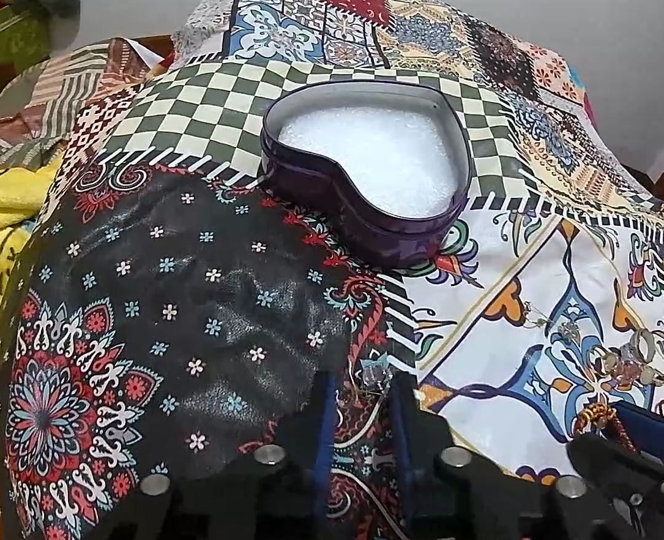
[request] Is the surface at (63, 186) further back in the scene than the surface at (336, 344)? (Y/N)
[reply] Y
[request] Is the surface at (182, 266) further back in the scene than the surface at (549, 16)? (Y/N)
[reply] N
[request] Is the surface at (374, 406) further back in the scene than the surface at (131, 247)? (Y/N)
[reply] N
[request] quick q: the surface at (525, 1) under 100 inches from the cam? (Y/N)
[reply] Y
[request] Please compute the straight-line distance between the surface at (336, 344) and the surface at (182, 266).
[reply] 2.6 inches
